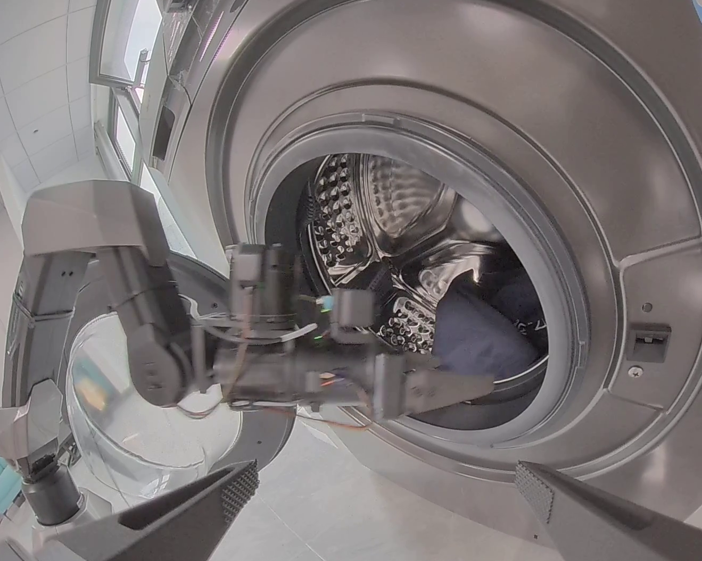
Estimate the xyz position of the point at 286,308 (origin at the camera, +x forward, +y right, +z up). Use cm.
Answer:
(20.3, -4.8, -2.0)

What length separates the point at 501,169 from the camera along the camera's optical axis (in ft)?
0.358

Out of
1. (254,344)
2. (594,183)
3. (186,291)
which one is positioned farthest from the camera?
(186,291)

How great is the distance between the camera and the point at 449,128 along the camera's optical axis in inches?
4.62

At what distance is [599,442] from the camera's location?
0.128 m

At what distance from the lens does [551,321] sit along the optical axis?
0.123 metres

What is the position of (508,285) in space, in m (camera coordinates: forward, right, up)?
(0.349, 0.216, -0.001)

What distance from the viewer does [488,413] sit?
24.0 cm

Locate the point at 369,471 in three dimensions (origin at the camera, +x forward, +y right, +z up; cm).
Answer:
(57.4, 3.6, -46.2)

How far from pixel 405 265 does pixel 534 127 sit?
471mm

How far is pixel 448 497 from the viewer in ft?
1.172

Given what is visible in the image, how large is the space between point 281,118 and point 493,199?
0.491 ft

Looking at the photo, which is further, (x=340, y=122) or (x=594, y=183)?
(x=340, y=122)

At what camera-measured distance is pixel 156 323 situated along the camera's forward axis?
7.04 inches

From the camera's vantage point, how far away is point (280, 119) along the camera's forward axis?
18.2 centimetres

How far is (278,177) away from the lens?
20.7cm

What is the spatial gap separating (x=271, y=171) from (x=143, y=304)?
0.137 metres

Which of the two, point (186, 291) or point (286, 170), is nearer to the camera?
point (286, 170)

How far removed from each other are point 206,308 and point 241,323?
175 millimetres

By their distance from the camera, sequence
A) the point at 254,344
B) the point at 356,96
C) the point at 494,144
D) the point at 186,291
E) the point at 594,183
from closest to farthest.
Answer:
the point at 594,183
the point at 494,144
the point at 356,96
the point at 254,344
the point at 186,291

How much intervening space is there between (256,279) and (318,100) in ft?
0.403

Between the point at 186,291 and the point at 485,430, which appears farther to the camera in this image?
the point at 186,291

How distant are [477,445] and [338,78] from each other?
321mm
